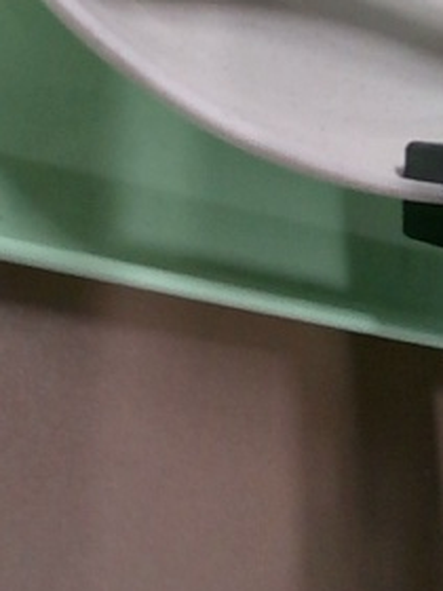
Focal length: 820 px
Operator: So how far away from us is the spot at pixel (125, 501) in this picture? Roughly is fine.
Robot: approximately 6 inches
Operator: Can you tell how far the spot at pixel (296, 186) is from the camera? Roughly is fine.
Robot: approximately 7 inches
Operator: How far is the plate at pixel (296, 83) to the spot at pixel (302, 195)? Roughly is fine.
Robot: approximately 1 inch
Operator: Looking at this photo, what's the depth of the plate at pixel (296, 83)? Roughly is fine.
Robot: approximately 6 inches
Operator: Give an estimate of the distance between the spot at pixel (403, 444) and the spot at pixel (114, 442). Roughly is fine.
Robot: approximately 2 inches
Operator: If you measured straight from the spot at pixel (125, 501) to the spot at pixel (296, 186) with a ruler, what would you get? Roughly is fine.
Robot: approximately 3 inches
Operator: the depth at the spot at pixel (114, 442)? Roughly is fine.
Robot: approximately 6 inches
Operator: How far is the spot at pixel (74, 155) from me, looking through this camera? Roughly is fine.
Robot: approximately 6 inches
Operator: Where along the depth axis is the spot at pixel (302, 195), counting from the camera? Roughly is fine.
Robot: approximately 7 inches
